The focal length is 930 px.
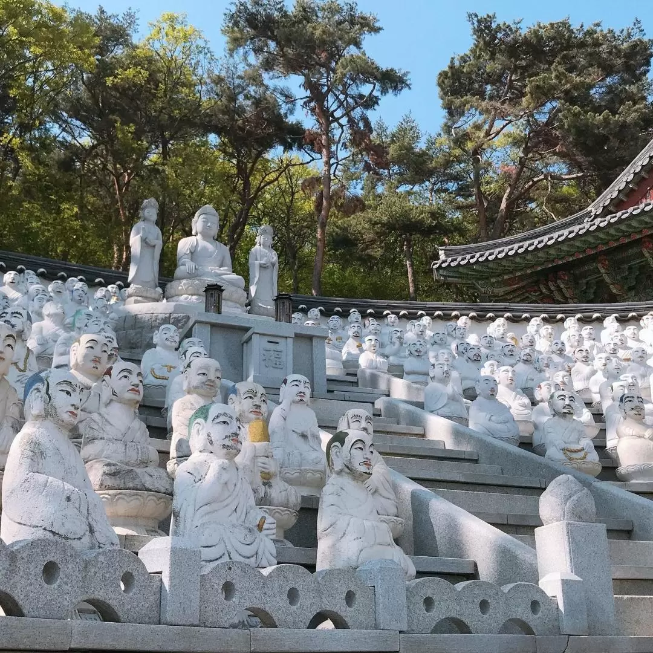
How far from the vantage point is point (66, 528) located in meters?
4.38

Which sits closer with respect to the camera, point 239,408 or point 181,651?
point 181,651

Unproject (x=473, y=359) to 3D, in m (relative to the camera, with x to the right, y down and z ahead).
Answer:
(2.23, 0.50, 14.11)

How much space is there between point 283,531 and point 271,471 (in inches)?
20.6

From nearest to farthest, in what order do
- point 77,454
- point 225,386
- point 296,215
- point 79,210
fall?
1. point 77,454
2. point 225,386
3. point 79,210
4. point 296,215

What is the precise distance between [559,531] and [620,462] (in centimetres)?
388

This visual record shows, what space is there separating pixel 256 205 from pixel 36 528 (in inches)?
1065

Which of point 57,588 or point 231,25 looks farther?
point 231,25

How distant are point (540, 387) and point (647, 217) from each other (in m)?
8.03

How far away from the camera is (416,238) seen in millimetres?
29016

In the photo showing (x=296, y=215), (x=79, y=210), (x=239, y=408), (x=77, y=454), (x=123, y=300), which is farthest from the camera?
(x=296, y=215)

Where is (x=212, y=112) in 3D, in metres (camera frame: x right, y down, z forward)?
(-3.34, -6.26, 27.17)

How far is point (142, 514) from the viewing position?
5773 millimetres

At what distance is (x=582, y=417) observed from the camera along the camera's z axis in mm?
10500

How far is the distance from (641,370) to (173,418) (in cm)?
1026

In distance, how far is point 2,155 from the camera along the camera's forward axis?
82.8ft

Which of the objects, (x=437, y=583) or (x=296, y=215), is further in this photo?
(x=296, y=215)

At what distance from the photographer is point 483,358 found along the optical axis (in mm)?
15875

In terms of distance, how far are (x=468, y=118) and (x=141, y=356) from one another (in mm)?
19517

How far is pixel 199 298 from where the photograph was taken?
547 inches

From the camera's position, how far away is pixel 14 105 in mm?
25188

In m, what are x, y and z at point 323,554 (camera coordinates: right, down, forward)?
(-0.02, 1.37, 5.59)

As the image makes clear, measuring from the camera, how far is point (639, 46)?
2781cm
